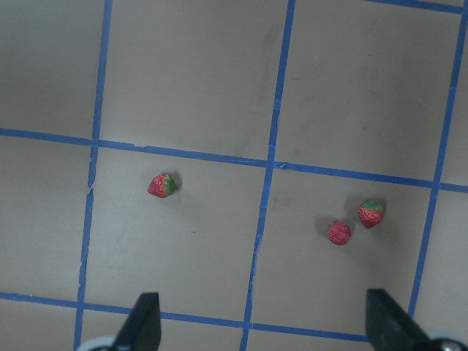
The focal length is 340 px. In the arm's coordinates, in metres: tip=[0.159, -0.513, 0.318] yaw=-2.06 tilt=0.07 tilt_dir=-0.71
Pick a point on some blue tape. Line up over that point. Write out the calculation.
Blue tape: at (106, 144)
Spot straight below the gripper: (243, 209)
Error right in the image ≈ -0.186 m
Error up in the image ≈ 0.095 m
Image right, in the arm's axes = (cos(yaw), sin(yaw)) = (cos(-2.06), sin(-2.06)) = (-0.470, -0.883)
Image up, in the arm's axes = (-sin(yaw), cos(yaw)) = (0.883, -0.470)
Move = error right · image right + error up · image up = -0.186 · (-0.470, -0.883) + 0.095 · (0.883, -0.470) = (0.171, 0.120) m
New position = tip + move = (0.159, -0.513) + (0.171, 0.120) = (0.330, -0.393) m
Distance to move = √(0.171² + 0.120²) = 0.209 m
Lined up to begin with (within 0.02 m)? 0.209 ≥ 0.02, so no
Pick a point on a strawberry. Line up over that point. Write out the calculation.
Strawberry: at (371, 211)
Spot straight below the gripper: (243, 209)
Error right in the image ≈ 0.171 m
Error up in the image ≈ -0.003 m
Image right, in the arm's axes = (cos(yaw), sin(yaw)) = (cos(-2.06), sin(-2.06)) = (-0.470, -0.883)
Image up, in the arm's axes = (-sin(yaw), cos(yaw)) = (0.883, -0.470)
Move = error right · image right + error up · image up = 0.171 · (-0.470, -0.883) + (-0.003) · (0.883, -0.470) = (-0.083, -0.150) m
New position = tip + move = (0.159, -0.513) + (-0.083, -0.150) = (0.076, -0.663) m
Distance to move = √((-0.083)² + (-0.150)²) = 0.171 m
Lined up to begin with (within 0.02 m)? 0.171 ≥ 0.02, so no
